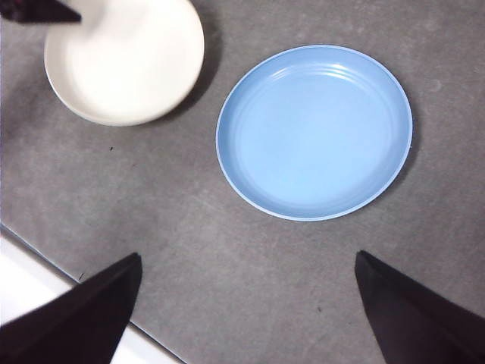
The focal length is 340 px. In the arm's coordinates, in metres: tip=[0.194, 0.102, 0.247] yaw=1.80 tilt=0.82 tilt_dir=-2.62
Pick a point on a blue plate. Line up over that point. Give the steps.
Blue plate: at (314, 129)
Spot straight below the gripper: (316, 302)
Offset right in the image ≈ 0.012 m
Offset up in the image ≈ 0.178 m
Image right, in the arm's axes = (cos(yaw), sin(yaw)) = (cos(1.80), sin(1.80)) = (-0.227, 0.974)
Image up, in the arm's axes = (-sin(yaw), cos(yaw)) = (-0.974, -0.227)
Move = offset right × image right + offset up × image up = 0.012 × (-0.227, 0.974) + 0.178 × (-0.974, -0.227) = (-0.176, -0.029) m
Goal = tip + move = (0.194, 0.102) + (-0.176, -0.029) = (0.018, 0.073) m
Distance to move = √((-0.176)² + (-0.029)²) = 0.178 m
Lined up already (within 0.02 m)? 0.178 ≥ 0.02, so no
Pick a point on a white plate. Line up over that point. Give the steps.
White plate: at (125, 62)
Spot straight below the gripper: (316, 302)
Offset right in the image ≈ -0.233 m
Offset up in the image ≈ 0.312 m
Image right, in the arm's axes = (cos(yaw), sin(yaw)) = (cos(1.80), sin(1.80)) = (-0.227, 0.974)
Image up, in the arm's axes = (-sin(yaw), cos(yaw)) = (-0.974, -0.227)
Move = offset right × image right + offset up × image up = -0.233 × (-0.227, 0.974) + 0.312 × (-0.974, -0.227) = (-0.251, -0.298) m
Goal = tip + move = (0.194, 0.102) + (-0.251, -0.298) = (-0.057, -0.196) m
Distance to move = √((-0.251)² + (-0.298)²) = 0.390 m
Lined up already (within 0.02 m)? 0.390 ≥ 0.02, so no
